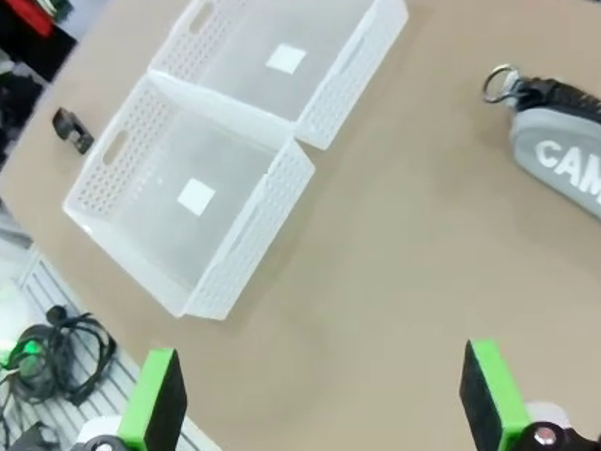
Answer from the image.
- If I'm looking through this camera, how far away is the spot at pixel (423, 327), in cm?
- It's roughly 45.0cm from the lens.
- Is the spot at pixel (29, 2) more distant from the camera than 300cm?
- Nope
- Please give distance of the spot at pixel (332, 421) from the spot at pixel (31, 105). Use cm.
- ~319.9cm
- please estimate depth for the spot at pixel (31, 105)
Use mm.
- Its depth is about 2979mm.
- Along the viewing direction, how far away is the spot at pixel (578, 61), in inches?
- Maybe 17.9in.
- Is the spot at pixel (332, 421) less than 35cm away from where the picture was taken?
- Nope
